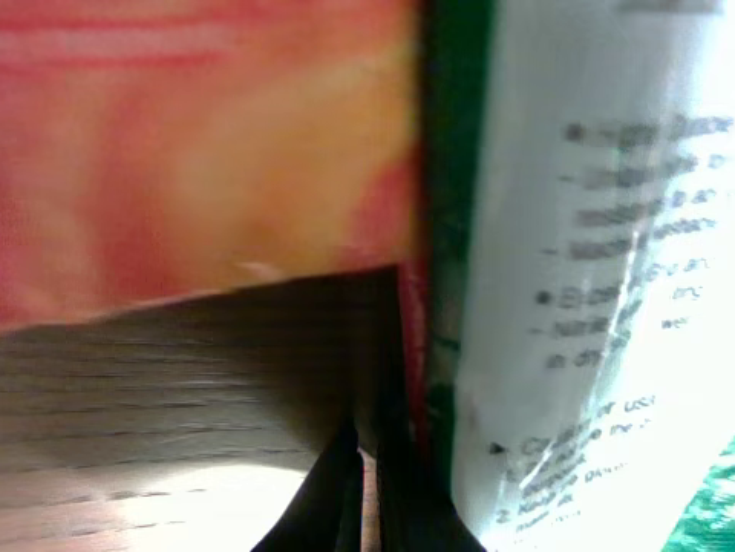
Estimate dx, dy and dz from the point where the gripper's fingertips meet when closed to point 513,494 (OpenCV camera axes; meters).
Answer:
(0.030, 0.009, 0.002)

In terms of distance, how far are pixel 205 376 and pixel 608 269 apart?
64 millimetres

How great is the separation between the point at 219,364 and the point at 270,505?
34 mm

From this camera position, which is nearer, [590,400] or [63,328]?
[63,328]

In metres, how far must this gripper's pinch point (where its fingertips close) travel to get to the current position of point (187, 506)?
0.03

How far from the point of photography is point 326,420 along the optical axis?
90 millimetres

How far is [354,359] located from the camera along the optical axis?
8.6 cm

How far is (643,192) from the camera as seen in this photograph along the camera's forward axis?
0.224ft

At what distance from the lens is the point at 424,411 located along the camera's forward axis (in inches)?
3.11

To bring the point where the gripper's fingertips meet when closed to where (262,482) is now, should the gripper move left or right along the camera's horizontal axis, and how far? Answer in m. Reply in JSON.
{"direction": "left", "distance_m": 0.018}

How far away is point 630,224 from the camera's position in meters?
0.07

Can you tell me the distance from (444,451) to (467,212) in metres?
0.04

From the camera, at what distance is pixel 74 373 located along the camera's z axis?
7.1 cm

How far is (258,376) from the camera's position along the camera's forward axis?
82mm

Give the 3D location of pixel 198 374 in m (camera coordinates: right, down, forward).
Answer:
(-0.027, 0.016, 0.078)

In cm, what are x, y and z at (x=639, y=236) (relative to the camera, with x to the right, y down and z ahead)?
(4.0, -0.6, 7.3)

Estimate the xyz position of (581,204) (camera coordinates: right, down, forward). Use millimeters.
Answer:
(28, -9, 65)

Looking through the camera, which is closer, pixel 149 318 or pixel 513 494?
pixel 149 318

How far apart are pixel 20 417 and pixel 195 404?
0.02m

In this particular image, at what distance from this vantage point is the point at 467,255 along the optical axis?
63 mm

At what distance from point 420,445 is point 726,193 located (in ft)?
0.21

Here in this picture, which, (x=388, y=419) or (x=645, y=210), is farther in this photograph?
(x=388, y=419)

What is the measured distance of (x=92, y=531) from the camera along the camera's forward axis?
0.270ft

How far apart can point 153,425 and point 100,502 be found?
0.02 meters
